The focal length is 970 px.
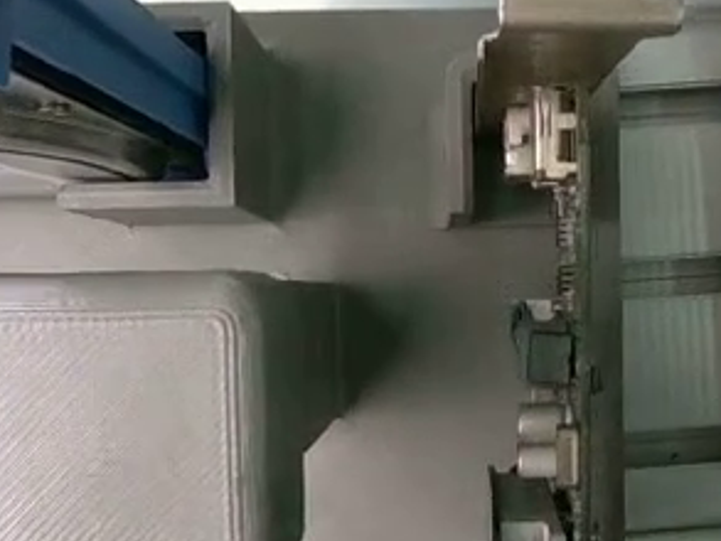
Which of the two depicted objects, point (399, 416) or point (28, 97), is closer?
point (28, 97)

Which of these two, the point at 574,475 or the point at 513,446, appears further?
the point at 513,446

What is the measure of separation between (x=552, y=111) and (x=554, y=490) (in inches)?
2.40

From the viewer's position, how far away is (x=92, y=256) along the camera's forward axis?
8.95 inches

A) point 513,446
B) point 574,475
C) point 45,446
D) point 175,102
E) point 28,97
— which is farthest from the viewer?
point 513,446

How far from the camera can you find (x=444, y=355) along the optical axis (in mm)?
219

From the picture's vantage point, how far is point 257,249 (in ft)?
0.734

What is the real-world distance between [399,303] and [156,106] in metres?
0.081

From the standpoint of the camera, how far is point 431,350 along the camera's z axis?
0.219m

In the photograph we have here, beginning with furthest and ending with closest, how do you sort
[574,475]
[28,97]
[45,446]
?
[574,475] → [28,97] → [45,446]

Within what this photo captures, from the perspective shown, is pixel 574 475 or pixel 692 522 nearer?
pixel 574 475

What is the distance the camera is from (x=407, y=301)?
0.220 m

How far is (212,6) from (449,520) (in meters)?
0.120

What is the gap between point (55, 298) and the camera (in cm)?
8.3

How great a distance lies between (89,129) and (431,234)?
0.298 ft

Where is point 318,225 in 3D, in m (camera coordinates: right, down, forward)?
(-0.009, -0.010, 0.223)

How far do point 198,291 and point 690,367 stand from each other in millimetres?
164

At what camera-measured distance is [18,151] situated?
0.497ft

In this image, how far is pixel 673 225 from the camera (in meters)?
0.219

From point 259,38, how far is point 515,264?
7.7cm

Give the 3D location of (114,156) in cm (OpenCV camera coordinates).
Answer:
(-4.0, -1.9, 16.8)

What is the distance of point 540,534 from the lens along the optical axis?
0.465ft

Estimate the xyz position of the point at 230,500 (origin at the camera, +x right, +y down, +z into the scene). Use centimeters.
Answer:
(-1.1, 1.9, 8.1)
